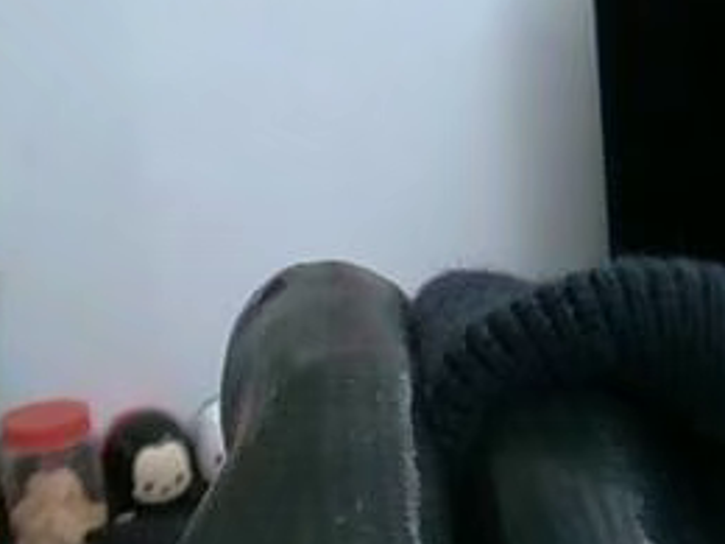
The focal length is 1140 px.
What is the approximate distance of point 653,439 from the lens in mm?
67

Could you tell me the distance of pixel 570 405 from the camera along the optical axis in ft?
0.219

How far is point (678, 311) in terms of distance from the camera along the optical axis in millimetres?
66

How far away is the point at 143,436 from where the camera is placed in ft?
4.309

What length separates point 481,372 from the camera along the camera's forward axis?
6.7cm

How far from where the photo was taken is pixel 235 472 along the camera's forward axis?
6.8cm

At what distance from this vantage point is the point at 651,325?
0.066 m
